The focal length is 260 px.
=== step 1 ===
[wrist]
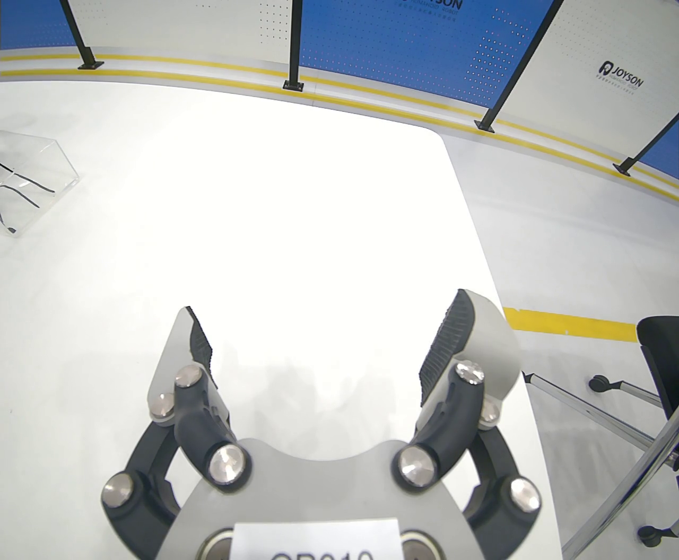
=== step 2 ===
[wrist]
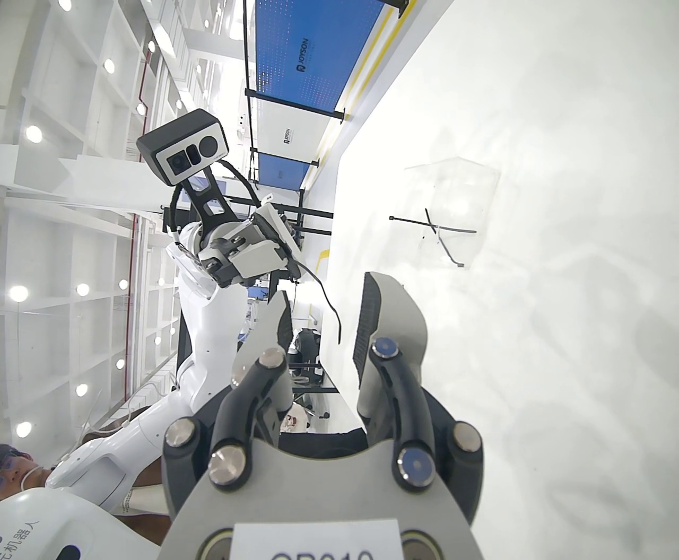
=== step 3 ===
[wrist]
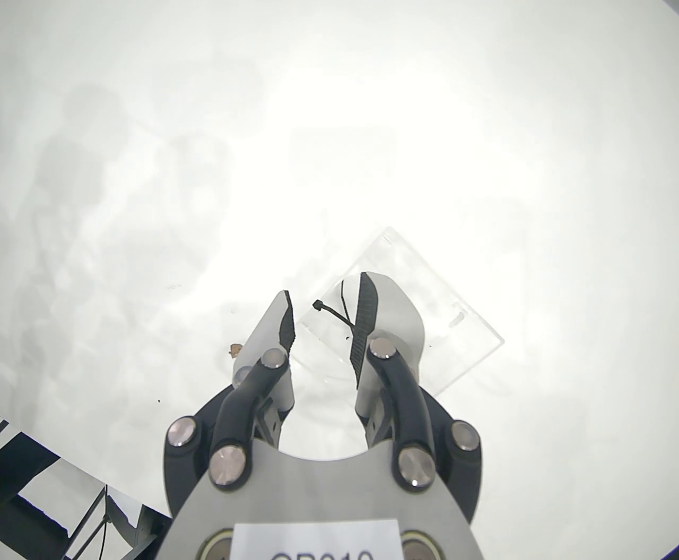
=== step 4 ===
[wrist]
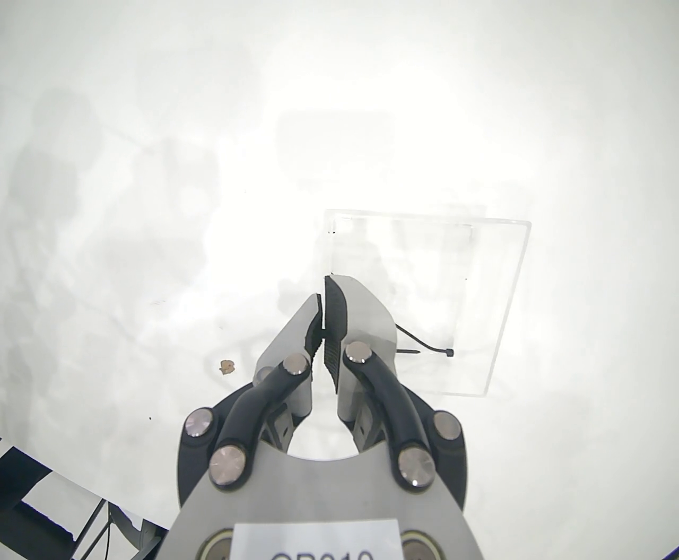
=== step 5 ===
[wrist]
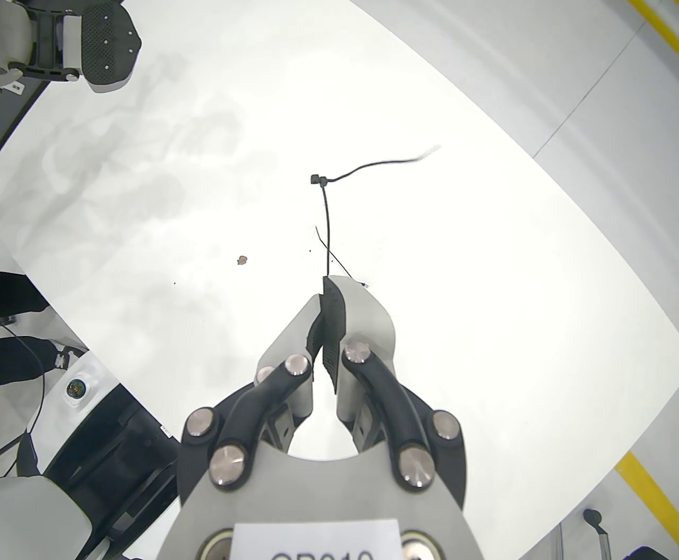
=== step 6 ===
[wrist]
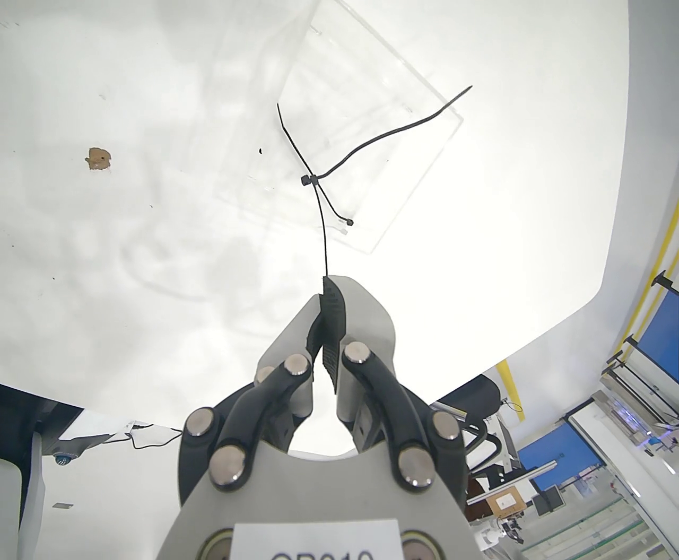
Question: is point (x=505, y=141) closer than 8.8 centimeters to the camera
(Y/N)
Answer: N

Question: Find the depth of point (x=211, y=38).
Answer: 12.2 centimeters

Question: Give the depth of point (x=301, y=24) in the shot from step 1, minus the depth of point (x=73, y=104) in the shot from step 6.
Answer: 129.0 centimeters

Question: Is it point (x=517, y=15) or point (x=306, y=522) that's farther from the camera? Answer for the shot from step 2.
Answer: point (x=517, y=15)

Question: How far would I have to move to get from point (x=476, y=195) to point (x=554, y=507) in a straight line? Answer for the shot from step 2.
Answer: 23.5 centimeters

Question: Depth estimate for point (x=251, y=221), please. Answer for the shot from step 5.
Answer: 33.5 centimeters

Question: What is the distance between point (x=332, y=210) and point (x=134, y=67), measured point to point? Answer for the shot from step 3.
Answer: 16.5 centimeters

